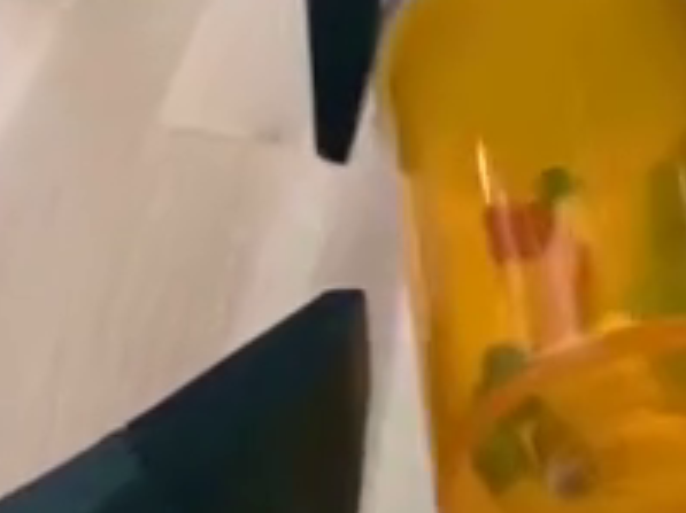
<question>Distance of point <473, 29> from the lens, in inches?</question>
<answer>Approximately 4.7 in.</answer>
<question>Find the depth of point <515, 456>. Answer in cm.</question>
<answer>9.4 cm.</answer>
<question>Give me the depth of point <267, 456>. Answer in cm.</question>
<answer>Maybe 7.7 cm.</answer>
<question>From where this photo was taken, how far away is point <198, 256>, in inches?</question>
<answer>About 14.0 in.</answer>
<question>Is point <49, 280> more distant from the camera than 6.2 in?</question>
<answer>Yes.</answer>
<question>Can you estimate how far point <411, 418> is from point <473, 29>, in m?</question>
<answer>About 0.213 m apart.</answer>
